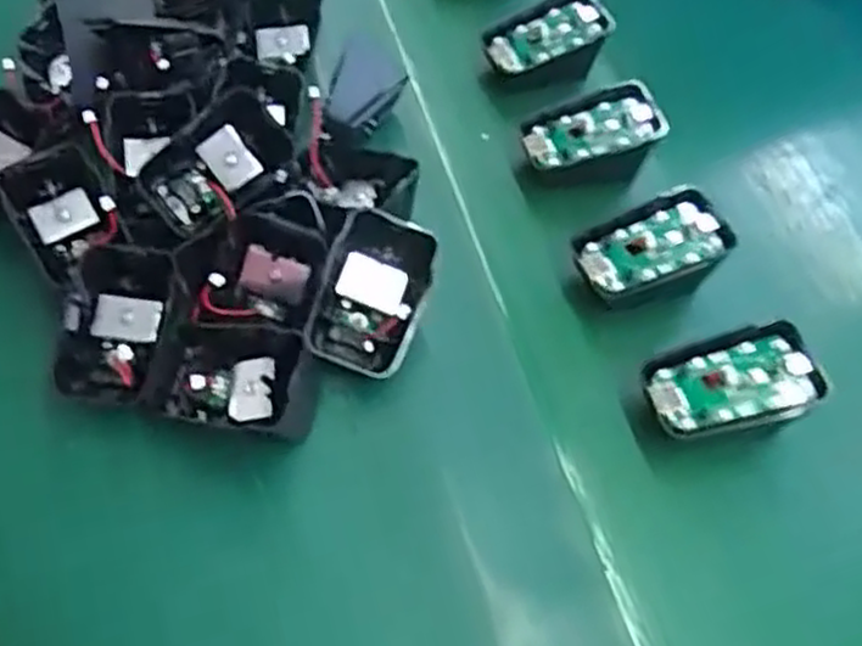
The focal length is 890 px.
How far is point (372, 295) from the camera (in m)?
0.382
